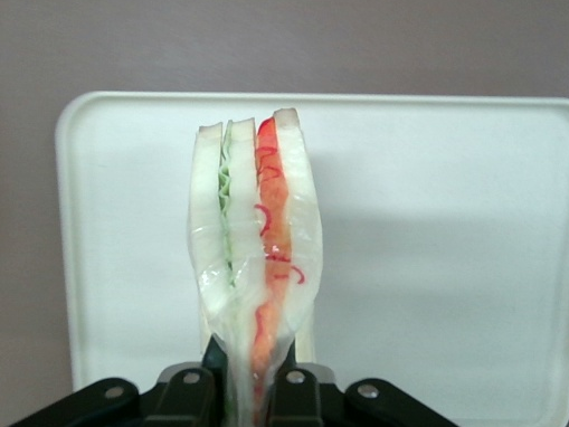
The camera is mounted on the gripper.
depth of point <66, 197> 12.5 inches
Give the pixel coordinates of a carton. Not found
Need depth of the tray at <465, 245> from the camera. 12.5 inches
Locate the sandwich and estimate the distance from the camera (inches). <253, 233>, 6.3 inches
